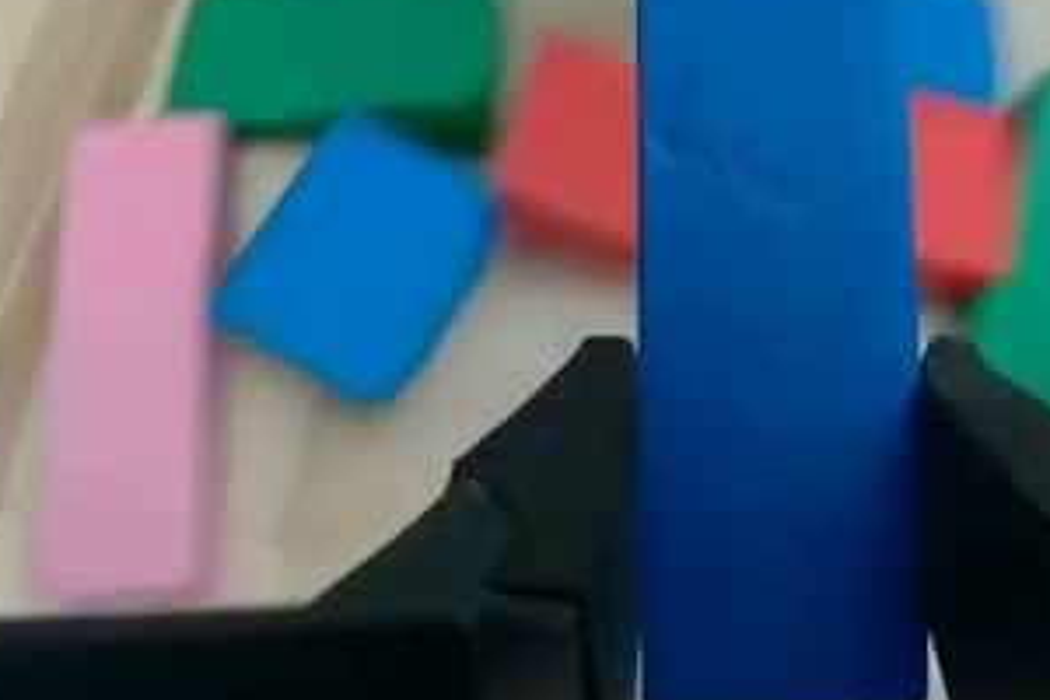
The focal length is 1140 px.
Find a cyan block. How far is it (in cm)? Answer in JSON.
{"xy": [351, 274], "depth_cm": 17.5}
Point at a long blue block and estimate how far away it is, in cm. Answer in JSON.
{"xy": [782, 624], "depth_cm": 9.7}
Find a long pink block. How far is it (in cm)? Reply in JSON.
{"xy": [127, 523], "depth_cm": 16.7}
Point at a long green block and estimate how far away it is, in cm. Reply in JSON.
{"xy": [369, 36], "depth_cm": 19.3}
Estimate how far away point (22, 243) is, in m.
0.20
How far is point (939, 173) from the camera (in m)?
0.19
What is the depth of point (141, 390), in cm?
17.3
